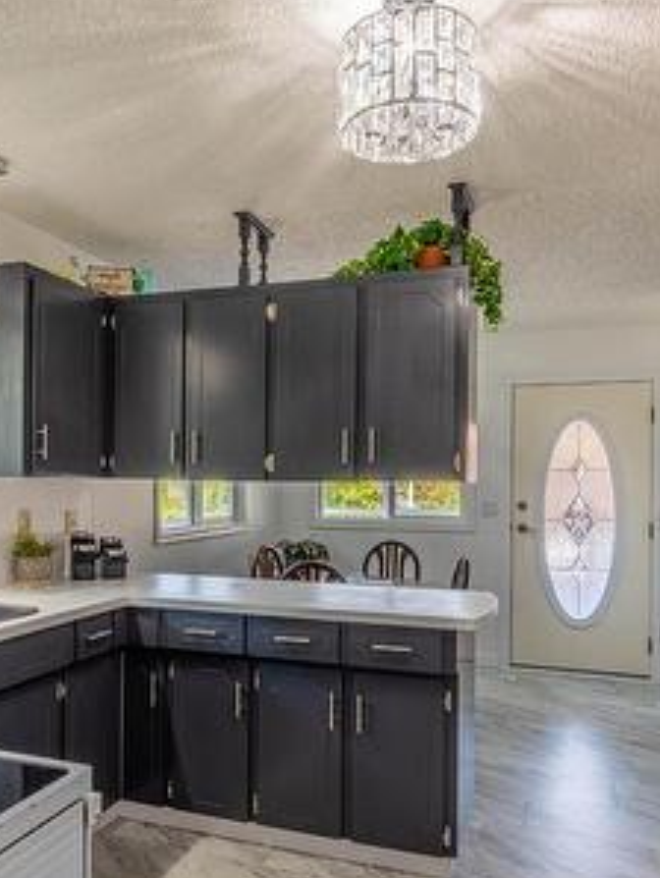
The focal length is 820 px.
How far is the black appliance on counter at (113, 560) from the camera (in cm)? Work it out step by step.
Endpoints: (113, 535), (113, 579)
Actual span ≈ 20.0 cm
Span in pixels = 579 - 535 = 44 px
Distance = focal length × actual span / span in pixels = 820 × 20.0 / 44 = 372.7 cm
